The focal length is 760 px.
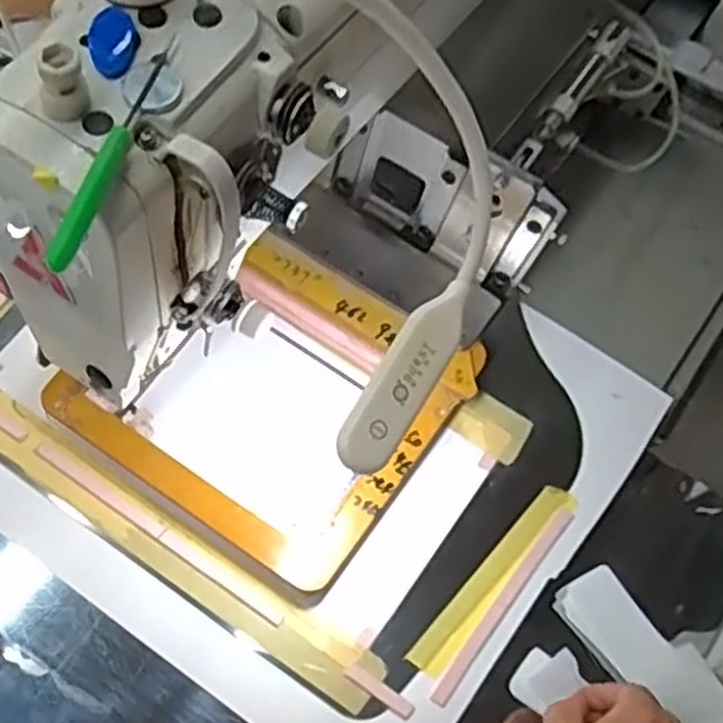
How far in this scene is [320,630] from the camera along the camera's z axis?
0.48 metres

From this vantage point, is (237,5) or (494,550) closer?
(237,5)

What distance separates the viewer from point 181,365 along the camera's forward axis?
0.56 meters

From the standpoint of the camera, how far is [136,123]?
12.68 inches

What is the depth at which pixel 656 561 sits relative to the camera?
22.00 inches

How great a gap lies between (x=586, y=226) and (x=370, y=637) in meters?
0.38

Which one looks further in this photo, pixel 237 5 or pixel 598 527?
pixel 598 527

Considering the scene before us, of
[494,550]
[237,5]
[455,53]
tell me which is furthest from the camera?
[455,53]

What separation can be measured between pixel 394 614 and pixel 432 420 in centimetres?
13.7

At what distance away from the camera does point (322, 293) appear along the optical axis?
1.904 feet

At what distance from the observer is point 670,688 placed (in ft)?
1.68

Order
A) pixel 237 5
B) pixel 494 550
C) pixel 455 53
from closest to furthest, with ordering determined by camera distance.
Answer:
pixel 237 5 → pixel 494 550 → pixel 455 53

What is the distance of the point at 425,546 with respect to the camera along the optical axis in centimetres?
53.2

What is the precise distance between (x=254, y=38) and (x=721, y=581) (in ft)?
1.50

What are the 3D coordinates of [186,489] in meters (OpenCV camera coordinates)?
(-0.119, 0.088, 0.497)

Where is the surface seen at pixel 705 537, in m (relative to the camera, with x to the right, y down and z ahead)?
(0.232, 0.132, 0.575)

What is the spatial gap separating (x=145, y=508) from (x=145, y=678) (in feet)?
0.39

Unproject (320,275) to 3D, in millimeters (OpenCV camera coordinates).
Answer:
(-36, -54, 586)

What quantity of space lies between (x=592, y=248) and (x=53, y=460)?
0.45 m

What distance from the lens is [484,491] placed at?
1.842 ft

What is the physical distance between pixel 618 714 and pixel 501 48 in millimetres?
475

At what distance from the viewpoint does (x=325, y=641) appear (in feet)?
1.57

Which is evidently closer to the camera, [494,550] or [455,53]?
[494,550]
